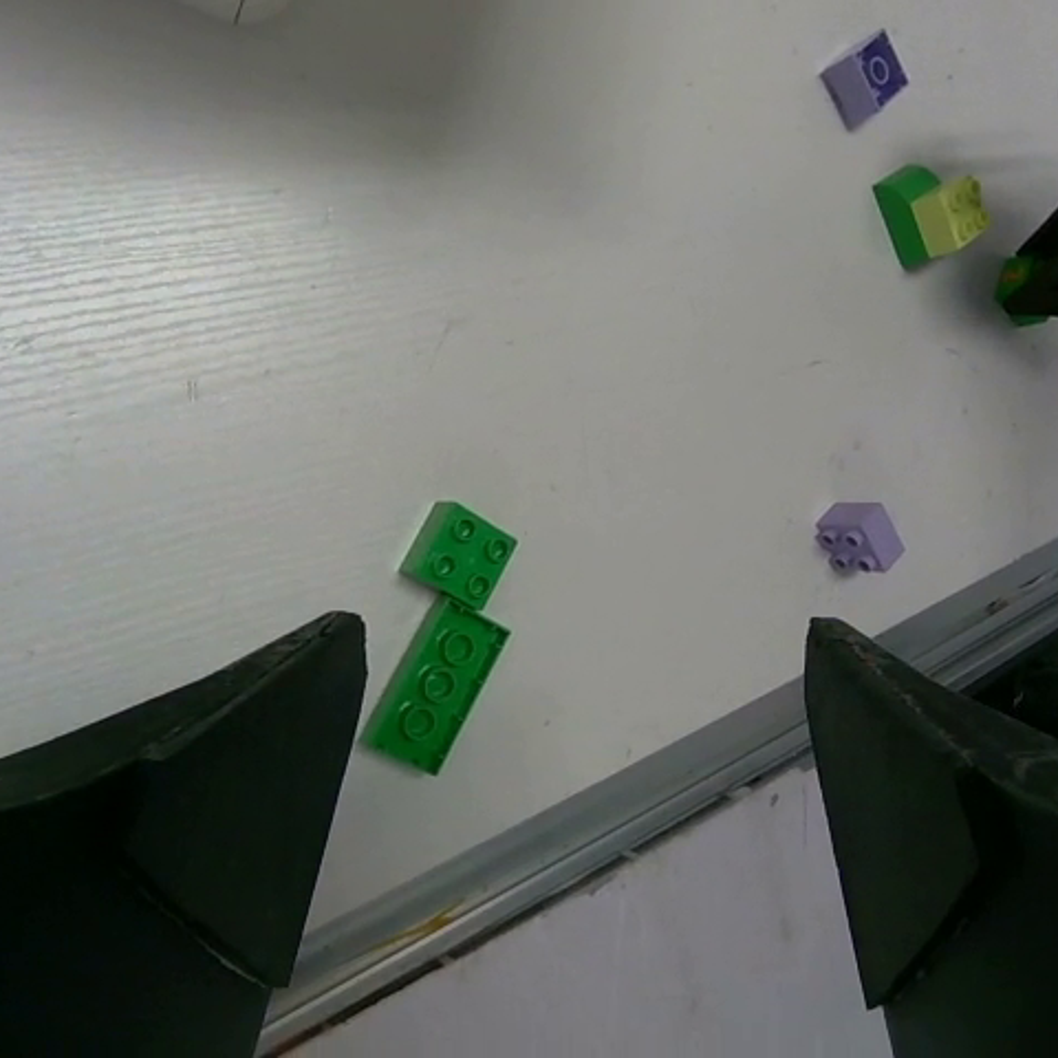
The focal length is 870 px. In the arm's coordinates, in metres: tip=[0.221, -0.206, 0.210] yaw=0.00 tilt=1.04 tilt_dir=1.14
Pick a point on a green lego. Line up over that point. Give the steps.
Green lego: at (424, 706)
Going straight down, the gripper lands at: (285, 589)
Gap right in the picture ≈ 0.051 m
Gap up in the picture ≈ -0.047 m
Picture right, in the arm's axes = (cos(yaw), sin(yaw)) = (cos(0.00), sin(0.00)) = (1.000, 0.000)
Picture up, in the arm's axes = (-sin(yaw), cos(yaw)) = (0.000, 1.000)
Move = gap right × picture right + gap up × picture up = 0.051 × (1.000, 0.000) + (-0.047) × (0.000, 1.000) = (0.051, -0.047) m
Goal = tip + move = (0.221, -0.206) + (0.051, -0.047) = (0.272, -0.253) m
Length of the move = √(0.051² + (-0.047)²) = 0.069 m
Lined up before moving (within 0.02 m)? 0.069 ≥ 0.02, so no
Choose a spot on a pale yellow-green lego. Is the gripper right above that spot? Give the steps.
Pale yellow-green lego: at (953, 219)
Going straight down, the gripper lands at: (285, 589)
Gap right in the picture ≈ 0.328 m
Gap up in the picture ≈ 0.190 m
Picture right, in the arm's axes = (cos(yaw), sin(yaw)) = (cos(0.00), sin(0.00)) = (1.000, 0.000)
Picture up, in the arm's axes = (-sin(yaw), cos(yaw)) = (0.000, 1.000)
Move = gap right × picture right + gap up × picture up = 0.328 × (1.000, 0.000) + 0.190 × (0.000, 1.000) = (0.328, 0.190) m
Goal = tip + move = (0.221, -0.206) + (0.328, 0.190) = (0.549, -0.016) m
Length of the move = √(0.328² + 0.190²) = 0.379 m
Lined up (within 0.02 m)? 0.379 ≥ 0.02, so no
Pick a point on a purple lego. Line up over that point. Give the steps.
Purple lego: at (860, 538)
Going straight down, the gripper lands at: (285, 589)
Gap right in the picture ≈ 0.273 m
Gap up in the picture ≈ 0.019 m
Picture right, in the arm's axes = (cos(yaw), sin(yaw)) = (cos(0.00), sin(0.00)) = (1.000, 0.000)
Picture up, in the arm's axes = (-sin(yaw), cos(yaw)) = (0.000, 1.000)
Move = gap right × picture right + gap up × picture up = 0.273 × (1.000, 0.000) + 0.019 × (0.000, 1.000) = (0.273, 0.019) m
Goal = tip + move = (0.221, -0.206) + (0.273, 0.019) = (0.494, -0.187) m
Length of the move = √(0.273² + 0.019²) = 0.274 m
Lined up before moving (within 0.02 m)? 0.274 ≥ 0.02, so no
